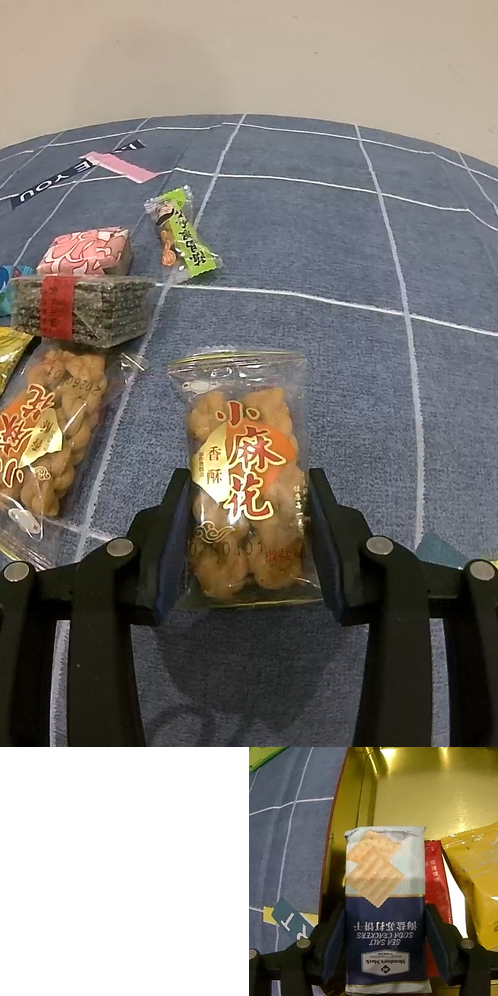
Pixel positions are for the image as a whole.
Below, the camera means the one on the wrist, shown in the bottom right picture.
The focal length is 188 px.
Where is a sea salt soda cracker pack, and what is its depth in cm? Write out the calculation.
Position in the image: (385, 903)
Edge pixels: (345, 911), (424, 909)
Apparent size = √((424 - 345)² + (911 - 909)²) = 79 px
Physical size ≈ 4.7 cm
Depth = focal length × physical size / apparent size = 188 × 4.7 / 79 = 11.2 cm
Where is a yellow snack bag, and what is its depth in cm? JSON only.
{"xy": [495, 881], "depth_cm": 11.7}
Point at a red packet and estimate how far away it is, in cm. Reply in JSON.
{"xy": [436, 878], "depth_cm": 13.3}
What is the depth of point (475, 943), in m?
0.073
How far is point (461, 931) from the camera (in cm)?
13.1
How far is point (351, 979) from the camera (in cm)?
9.9
